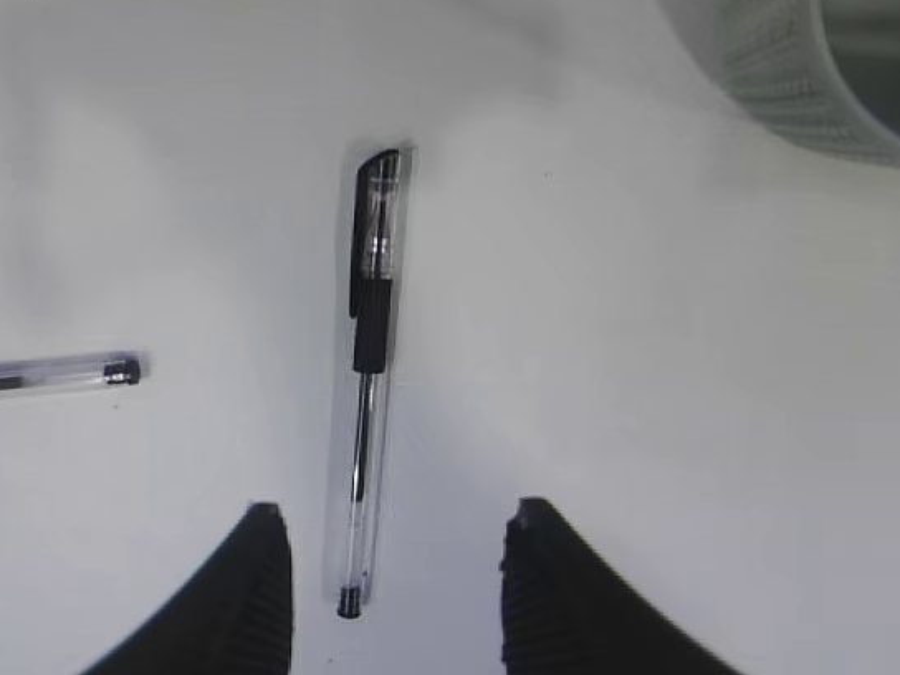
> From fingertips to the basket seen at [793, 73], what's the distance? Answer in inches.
approx 4.8 in
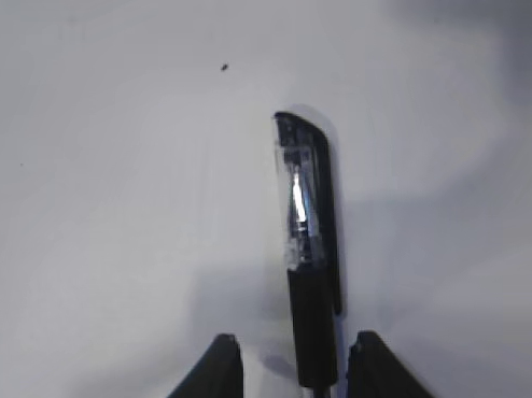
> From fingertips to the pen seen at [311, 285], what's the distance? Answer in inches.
approx 0.7 in
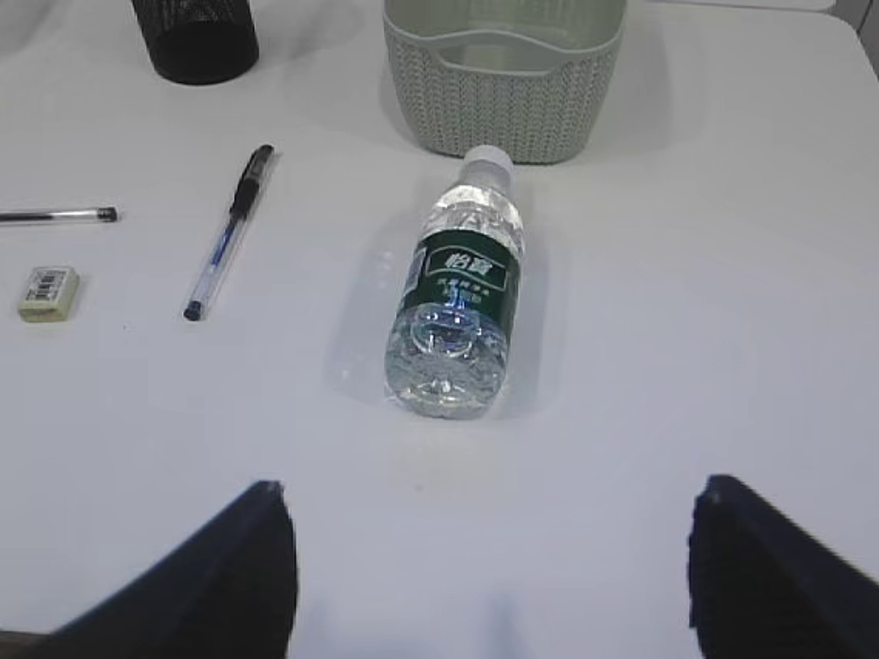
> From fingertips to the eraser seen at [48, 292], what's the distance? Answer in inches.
approx 15.2 in
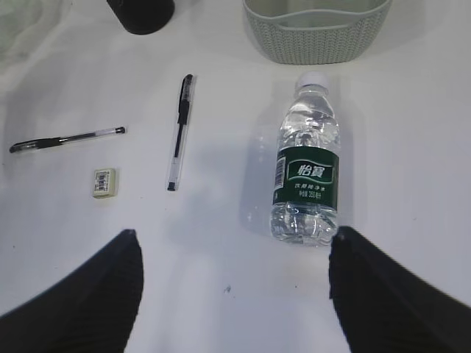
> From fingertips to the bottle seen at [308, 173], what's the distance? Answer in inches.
approx 8.4 in
